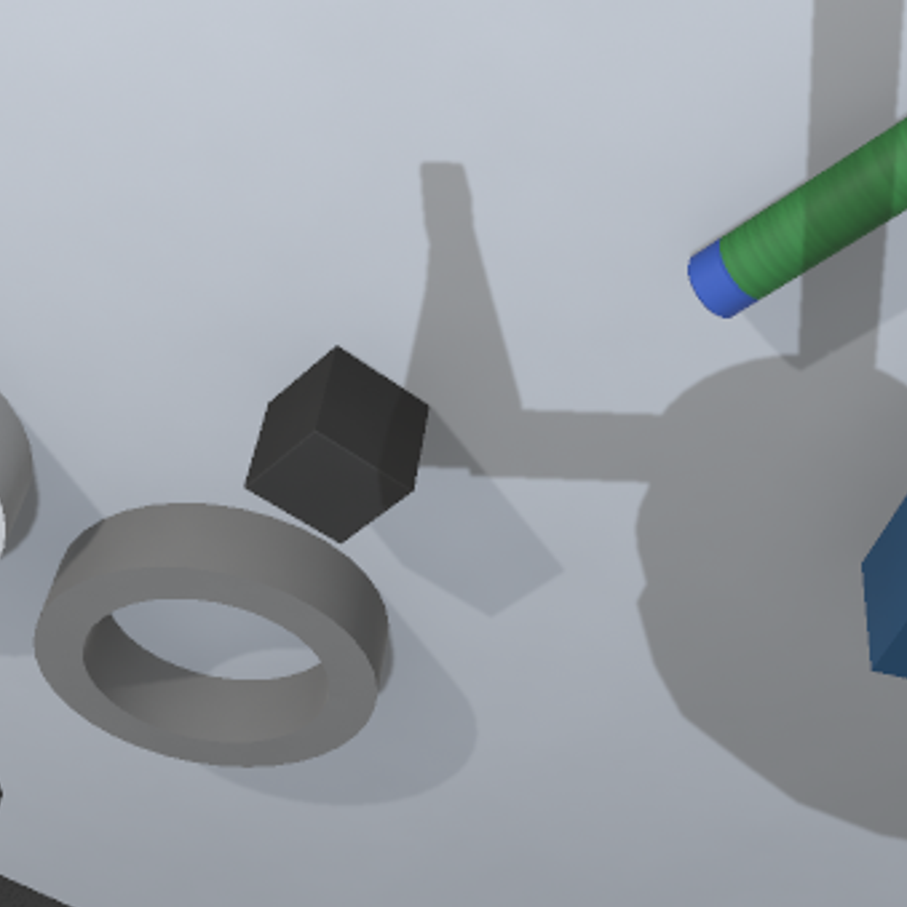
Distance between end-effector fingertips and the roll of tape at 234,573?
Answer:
332 mm.
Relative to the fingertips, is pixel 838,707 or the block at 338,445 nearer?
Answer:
The block at 338,445.
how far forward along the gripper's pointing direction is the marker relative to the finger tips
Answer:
209 mm.
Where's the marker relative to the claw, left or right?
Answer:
Right.
